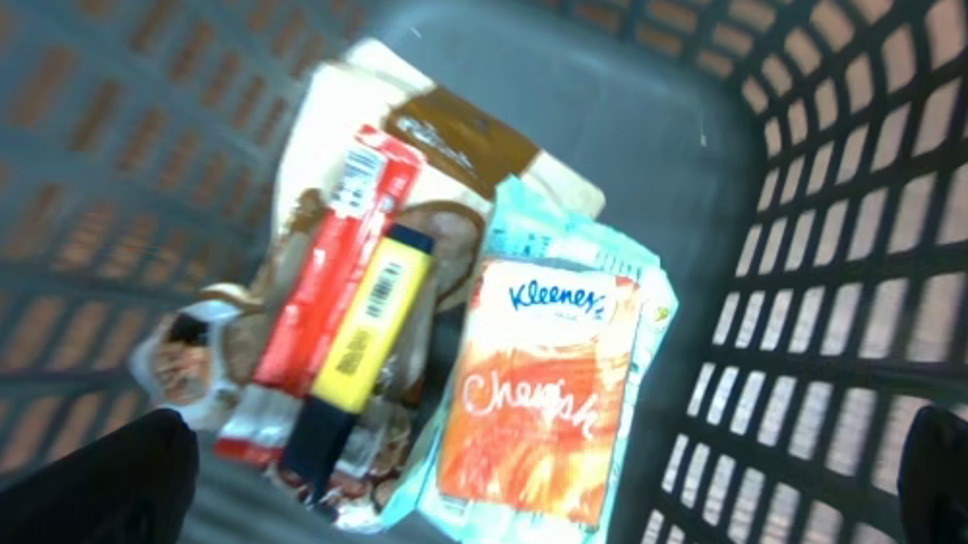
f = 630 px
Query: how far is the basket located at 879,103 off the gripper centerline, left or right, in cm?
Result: 13.5 cm to the right
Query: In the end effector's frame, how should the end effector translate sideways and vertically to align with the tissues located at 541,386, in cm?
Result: 0.3 cm to the right, then 5.8 cm down
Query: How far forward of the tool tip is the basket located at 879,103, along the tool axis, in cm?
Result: about 16.7 cm
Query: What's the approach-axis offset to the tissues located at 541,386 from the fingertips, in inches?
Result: about 3.2 in
